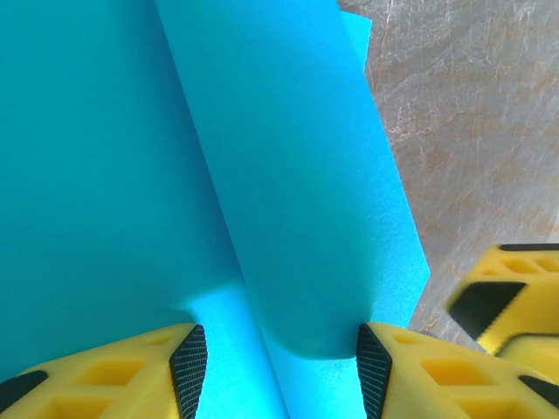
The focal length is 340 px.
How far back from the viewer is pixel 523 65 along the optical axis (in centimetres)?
20.3

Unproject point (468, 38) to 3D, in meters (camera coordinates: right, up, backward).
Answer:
(0.083, 0.074, -0.146)

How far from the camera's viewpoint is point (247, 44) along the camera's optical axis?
0.07 meters

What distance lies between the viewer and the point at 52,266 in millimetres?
64

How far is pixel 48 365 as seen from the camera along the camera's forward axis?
2.63 inches

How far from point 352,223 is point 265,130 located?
0.03 metres

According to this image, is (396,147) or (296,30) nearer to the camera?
(296,30)

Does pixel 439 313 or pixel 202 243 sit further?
pixel 439 313

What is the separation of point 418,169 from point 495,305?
0.202 feet

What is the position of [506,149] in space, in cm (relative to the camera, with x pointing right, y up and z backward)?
(15.5, 4.1, -22.8)

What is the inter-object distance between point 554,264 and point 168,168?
0.15 m

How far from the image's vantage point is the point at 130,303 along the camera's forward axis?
75 millimetres

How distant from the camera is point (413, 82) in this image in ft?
0.42

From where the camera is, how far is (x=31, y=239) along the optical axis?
61mm

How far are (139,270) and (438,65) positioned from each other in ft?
0.44

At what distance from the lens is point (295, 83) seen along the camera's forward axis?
0.271 feet

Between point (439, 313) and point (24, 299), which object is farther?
point (439, 313)
